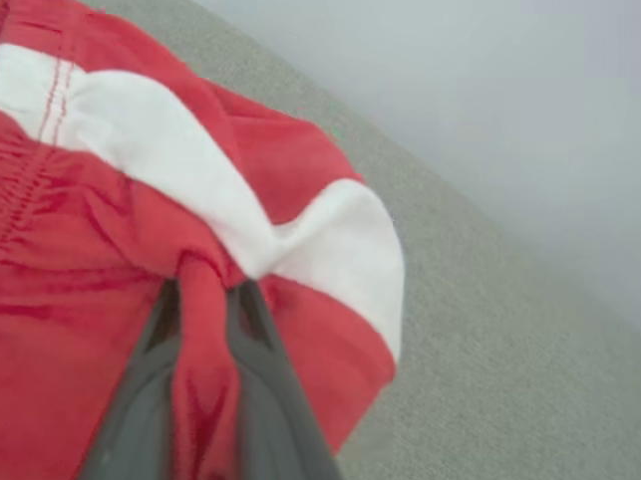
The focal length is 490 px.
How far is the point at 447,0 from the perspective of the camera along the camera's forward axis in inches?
15.35

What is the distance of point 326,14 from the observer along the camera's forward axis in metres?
0.41

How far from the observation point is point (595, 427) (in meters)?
0.32

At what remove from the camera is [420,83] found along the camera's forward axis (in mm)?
436

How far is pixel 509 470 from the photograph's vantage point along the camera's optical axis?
0.841 ft

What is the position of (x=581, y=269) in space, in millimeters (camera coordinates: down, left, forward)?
(30, -250, 539)

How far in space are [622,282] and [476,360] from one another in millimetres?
326

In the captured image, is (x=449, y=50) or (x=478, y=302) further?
(x=449, y=50)

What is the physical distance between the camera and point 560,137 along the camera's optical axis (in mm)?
449

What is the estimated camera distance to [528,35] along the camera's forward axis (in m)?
0.40

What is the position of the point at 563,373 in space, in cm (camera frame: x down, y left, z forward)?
(8.3, -14.6, 33.1)

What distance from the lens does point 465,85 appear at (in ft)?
1.42

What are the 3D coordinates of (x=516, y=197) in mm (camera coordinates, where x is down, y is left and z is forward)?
(-38, -175, 496)

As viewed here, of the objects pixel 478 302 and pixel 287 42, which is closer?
pixel 478 302

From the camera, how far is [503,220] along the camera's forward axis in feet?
1.69

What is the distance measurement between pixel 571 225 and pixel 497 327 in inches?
9.20

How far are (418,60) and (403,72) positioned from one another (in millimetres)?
14

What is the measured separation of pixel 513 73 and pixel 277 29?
188 mm

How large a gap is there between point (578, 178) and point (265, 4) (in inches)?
11.97

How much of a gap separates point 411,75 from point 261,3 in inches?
5.39
